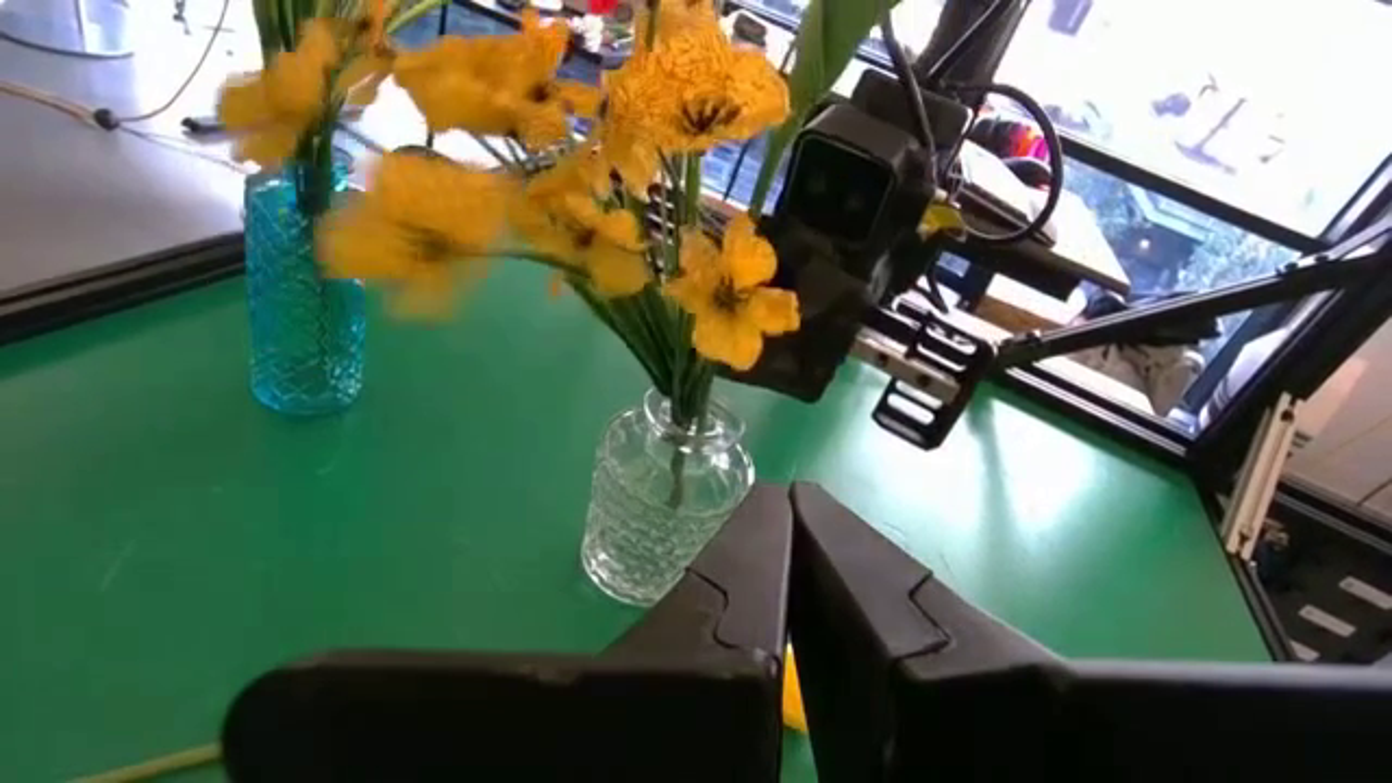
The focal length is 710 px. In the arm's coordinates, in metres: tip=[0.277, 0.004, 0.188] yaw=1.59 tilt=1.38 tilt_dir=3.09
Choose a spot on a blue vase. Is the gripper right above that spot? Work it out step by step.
Blue vase: pixel (305, 305)
Spot straight below the gripper: below the image
Error right in the image: about -0.172 m
Error up in the image: about 0.232 m
Image right, in the arm's axes = (cos(yaw), sin(yaw)) = (cos(1.59), sin(1.59)) = (-0.019, 1.000)
Image up, in the arm's axes = (-sin(yaw), cos(yaw)) = (-1.000, -0.019)
Move = error right * image right + error up * image up = -0.172 * (-0.019, 1.000) + 0.232 * (-1.000, -0.019) = (-0.229, -0.176) m
New position = tip + move = (0.277, 0.004) + (-0.229, -0.176) = (0.048, -0.172) m
Length of the move = sqrt((-0.229)^2 + (-0.176)^2) = 0.289 m
Lined up (within 0.02 m)? 0.289 >= 0.02, so no
